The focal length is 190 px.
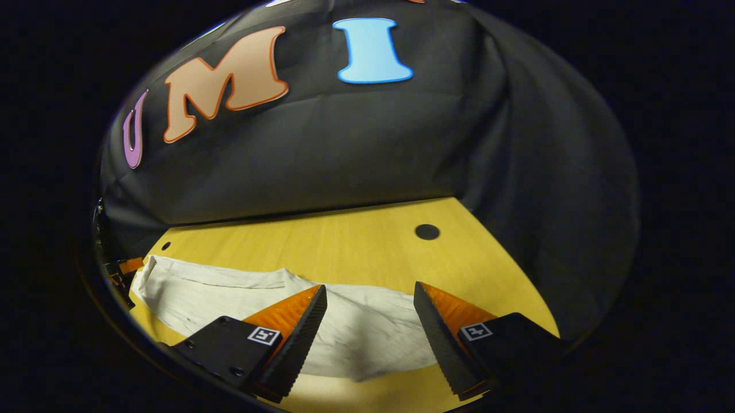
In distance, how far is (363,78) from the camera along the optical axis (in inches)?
9.90

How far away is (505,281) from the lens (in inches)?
8.79

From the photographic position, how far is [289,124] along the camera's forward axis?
27.7 cm

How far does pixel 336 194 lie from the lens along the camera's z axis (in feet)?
1.27

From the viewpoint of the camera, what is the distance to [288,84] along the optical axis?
0.23 m

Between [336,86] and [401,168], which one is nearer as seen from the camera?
[336,86]

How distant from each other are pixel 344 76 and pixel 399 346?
0.48 m

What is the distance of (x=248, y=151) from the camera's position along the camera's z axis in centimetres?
28.5

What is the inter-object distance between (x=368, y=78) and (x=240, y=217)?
0.46 m

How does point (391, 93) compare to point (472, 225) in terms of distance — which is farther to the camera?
point (472, 225)

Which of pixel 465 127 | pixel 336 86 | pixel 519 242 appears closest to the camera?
pixel 336 86

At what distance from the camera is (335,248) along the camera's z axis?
328 mm

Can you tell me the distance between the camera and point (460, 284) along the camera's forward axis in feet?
0.78

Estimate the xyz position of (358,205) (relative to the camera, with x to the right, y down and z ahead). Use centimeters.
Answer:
(-2.4, -1.5, 43.0)

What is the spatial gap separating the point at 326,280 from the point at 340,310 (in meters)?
0.06

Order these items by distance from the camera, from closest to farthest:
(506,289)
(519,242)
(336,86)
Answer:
(506,289) → (336,86) → (519,242)

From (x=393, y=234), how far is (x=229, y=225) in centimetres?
42.7

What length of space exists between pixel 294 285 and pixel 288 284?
12 millimetres

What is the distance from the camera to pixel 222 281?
0.764ft

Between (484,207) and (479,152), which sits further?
(484,207)

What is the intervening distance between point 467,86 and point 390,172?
304 millimetres

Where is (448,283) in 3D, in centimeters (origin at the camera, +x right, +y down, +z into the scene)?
(12.4, 12.8, 24.4)

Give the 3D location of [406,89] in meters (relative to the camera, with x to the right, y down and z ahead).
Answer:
(0.074, -0.267, 0.273)
